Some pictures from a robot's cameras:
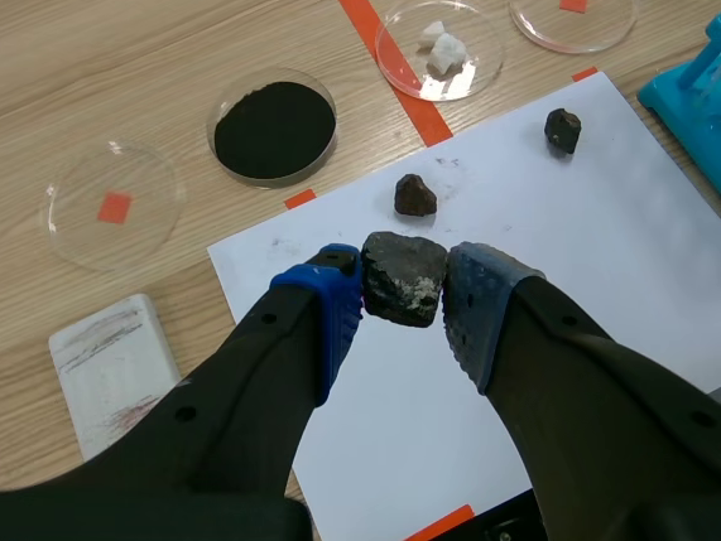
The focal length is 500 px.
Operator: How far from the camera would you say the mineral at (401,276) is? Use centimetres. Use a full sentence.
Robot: The depth at the mineral at (401,276) is 14 cm.
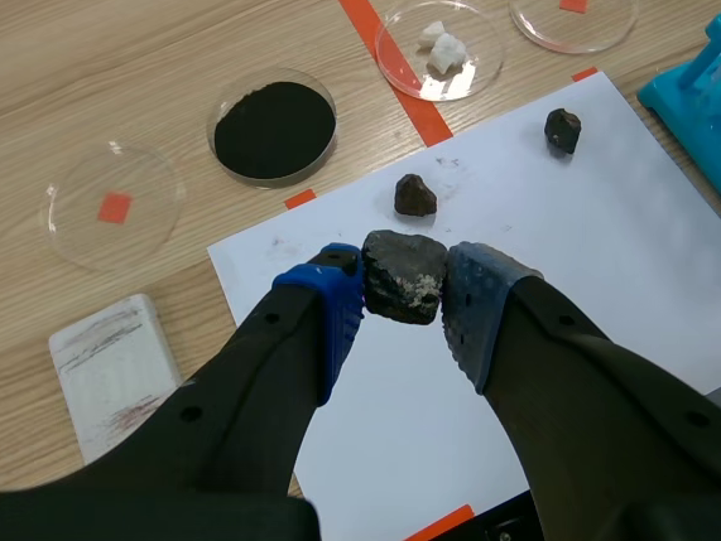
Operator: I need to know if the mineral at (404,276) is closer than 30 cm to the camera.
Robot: Yes.
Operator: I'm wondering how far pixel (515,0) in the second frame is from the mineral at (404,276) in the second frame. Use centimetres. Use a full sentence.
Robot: From the mineral at (404,276) in the second frame to pixel (515,0) in the second frame it is 33 cm.
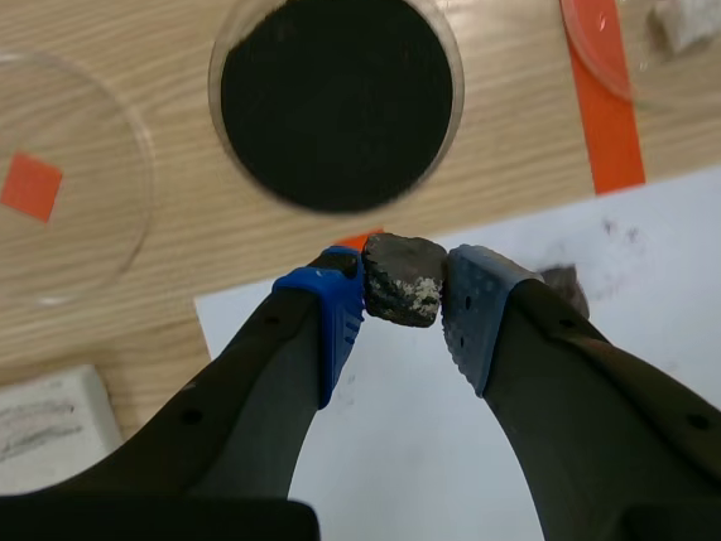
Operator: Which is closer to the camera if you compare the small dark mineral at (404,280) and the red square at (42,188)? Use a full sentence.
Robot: In the depth comparison of the small dark mineral at (404,280) and the red square at (42,188), the closer one is the small dark mineral.
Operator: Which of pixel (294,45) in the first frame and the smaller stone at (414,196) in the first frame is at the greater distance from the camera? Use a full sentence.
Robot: When pixel (294,45) in the first frame and the smaller stone at (414,196) in the first frame are compared by camera distance, the farther is pixel (294,45) in the first frame.
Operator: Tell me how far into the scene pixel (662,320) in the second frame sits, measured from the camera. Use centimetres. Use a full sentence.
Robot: Along the camera's viewing axis, pixel (662,320) in the second frame is 29 cm out.
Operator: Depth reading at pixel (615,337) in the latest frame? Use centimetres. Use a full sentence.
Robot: The photo places pixel (615,337) in the latest frame at a depth of 20 cm.
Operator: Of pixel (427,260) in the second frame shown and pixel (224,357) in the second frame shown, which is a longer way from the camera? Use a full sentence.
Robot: Comparing how far pixel (427,260) in the second frame shown and pixel (224,357) in the second frame shown are from the camera, the farther is pixel (427,260) in the second frame shown.
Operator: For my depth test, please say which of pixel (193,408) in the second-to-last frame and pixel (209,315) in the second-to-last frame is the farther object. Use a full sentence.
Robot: Measured from the camera, the farther of pixel (193,408) in the second-to-last frame and pixel (209,315) in the second-to-last frame is pixel (209,315) in the second-to-last frame.
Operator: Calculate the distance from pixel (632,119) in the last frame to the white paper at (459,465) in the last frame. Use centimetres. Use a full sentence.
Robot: The white paper at (459,465) in the last frame lies at a distance from pixel (632,119) in the last frame of about 15 cm.
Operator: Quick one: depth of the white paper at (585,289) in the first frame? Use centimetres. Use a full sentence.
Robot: The white paper at (585,289) in the first frame has a depth from the camera of 30 cm.
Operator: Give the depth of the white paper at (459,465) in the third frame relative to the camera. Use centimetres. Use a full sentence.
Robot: Relative to the camera, the white paper at (459,465) in the third frame sits at a depth of 20 cm.
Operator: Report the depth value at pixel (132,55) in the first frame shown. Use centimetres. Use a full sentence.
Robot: Pixel (132,55) in the first frame shown lies at roughly 38 cm from the camera.
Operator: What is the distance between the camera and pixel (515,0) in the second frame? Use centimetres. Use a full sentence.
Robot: The range from the camera to pixel (515,0) in the second frame is 37 cm.
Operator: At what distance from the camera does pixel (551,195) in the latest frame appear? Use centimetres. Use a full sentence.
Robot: Pixel (551,195) in the latest frame has a depth from the camera of 19 cm.
